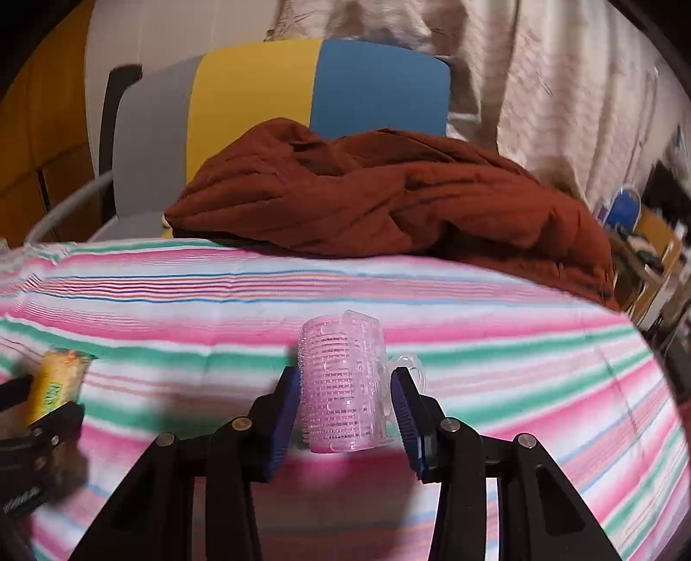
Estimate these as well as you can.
The camera sees the spot at column 410, row 160 at a depth of 28.2 cm.
The spot at column 274, row 450 has a depth from the camera of 6.7 cm.
Looking through the camera, the spot at column 359, row 437 is about 9.4 cm away.
The spot at column 552, row 423 appears at a camera distance of 12.9 cm.
The estimated depth of the spot at column 537, row 149 from the camera is 62.6 cm.
The photo places the spot at column 264, row 370 at a depth of 14.7 cm.
The spot at column 232, row 357 sits 15.0 cm from the camera.
